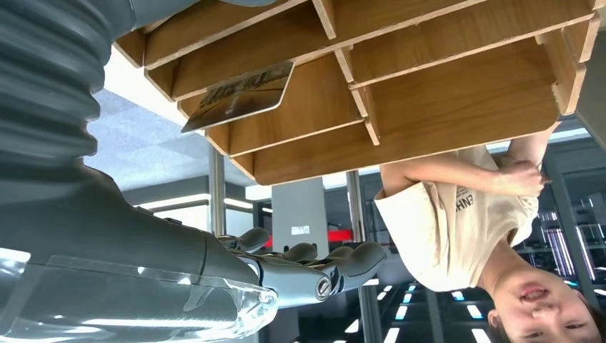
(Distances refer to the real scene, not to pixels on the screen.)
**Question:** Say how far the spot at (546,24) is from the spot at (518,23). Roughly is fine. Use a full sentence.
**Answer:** As the crow flies, the spot at (546,24) to the spot at (518,23) is 0.01 meters.

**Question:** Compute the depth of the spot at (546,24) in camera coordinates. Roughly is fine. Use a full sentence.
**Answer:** The camera sees the spot at (546,24) at a depth of 0.13 meters.

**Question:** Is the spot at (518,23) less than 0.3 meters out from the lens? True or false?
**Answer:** true

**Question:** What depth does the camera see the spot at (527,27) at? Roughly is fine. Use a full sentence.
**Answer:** The camera's distance to the spot at (527,27) comes out to 0.13 meters.

